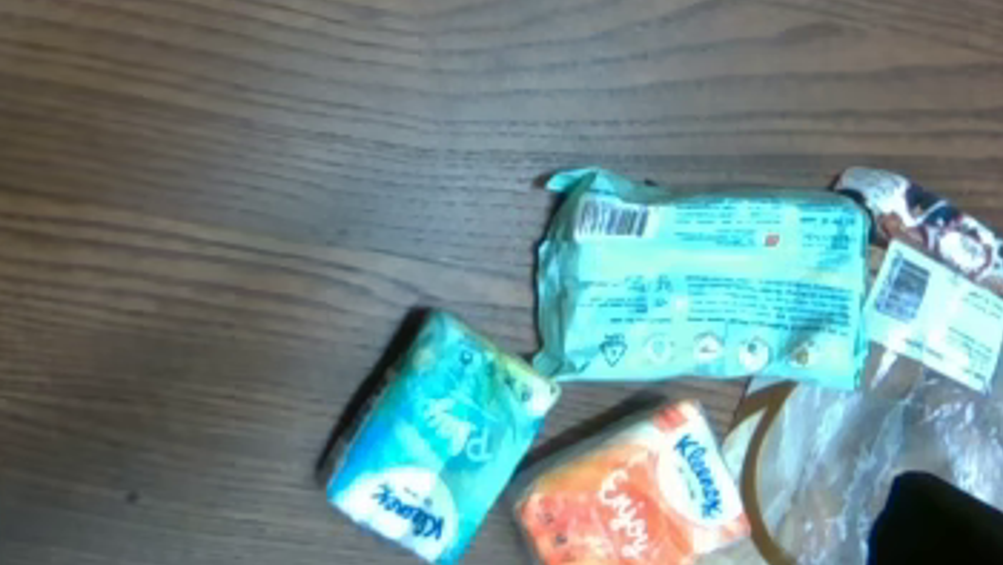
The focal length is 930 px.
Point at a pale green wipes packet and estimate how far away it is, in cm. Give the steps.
Position in the image: (700, 285)
Edge pixels: (537, 273), (863, 287)
Span in pixels = √((863 − 537)² + (287 − 273)²) = 326 px
Real span ≈ 11.6 cm
Depth = focal length × real span ÷ span in pixels = 930 × 11.6 ÷ 326 = 33.1 cm
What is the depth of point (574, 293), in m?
0.329
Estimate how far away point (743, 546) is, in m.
0.338
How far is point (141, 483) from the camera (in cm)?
32.1
